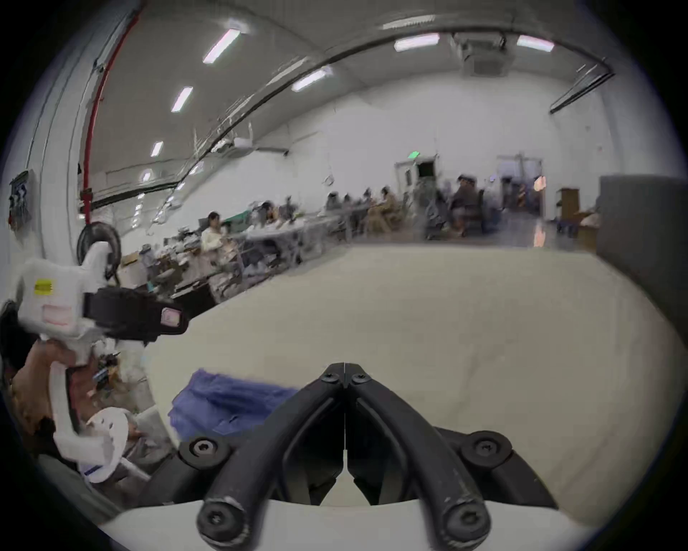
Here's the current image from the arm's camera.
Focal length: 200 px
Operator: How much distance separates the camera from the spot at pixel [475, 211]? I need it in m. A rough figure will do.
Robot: That's 3.34 m.
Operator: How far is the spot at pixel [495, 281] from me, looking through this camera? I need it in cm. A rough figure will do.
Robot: 64 cm from the camera.
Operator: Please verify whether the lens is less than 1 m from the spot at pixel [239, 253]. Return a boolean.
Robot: False
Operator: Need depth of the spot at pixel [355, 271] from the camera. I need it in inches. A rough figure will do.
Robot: Close to 39 in.
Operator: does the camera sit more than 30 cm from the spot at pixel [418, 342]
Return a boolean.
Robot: True
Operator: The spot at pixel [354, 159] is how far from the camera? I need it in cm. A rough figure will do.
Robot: 677 cm or so.
